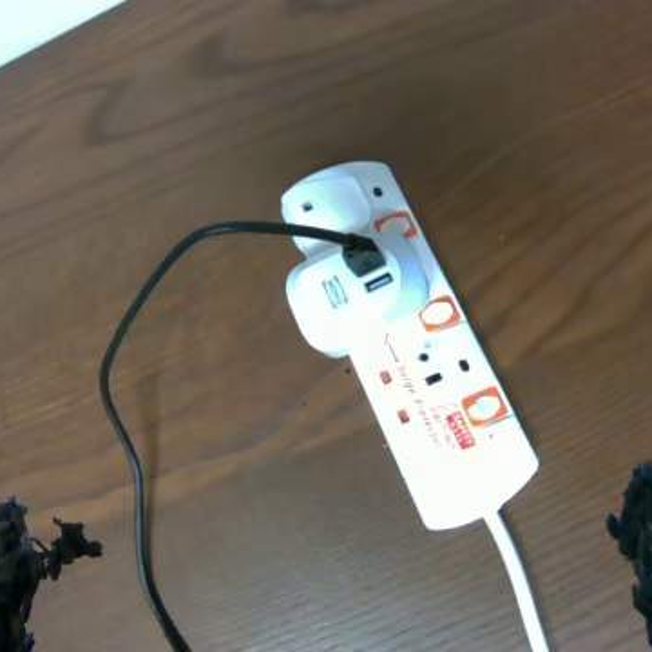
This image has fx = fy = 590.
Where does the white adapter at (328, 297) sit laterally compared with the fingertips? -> 1.1cm to the right, approximately.
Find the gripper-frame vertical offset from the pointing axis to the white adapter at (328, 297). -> You'd move 4.1cm down.
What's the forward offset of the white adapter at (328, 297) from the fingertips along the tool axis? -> Around 20.4cm to go.
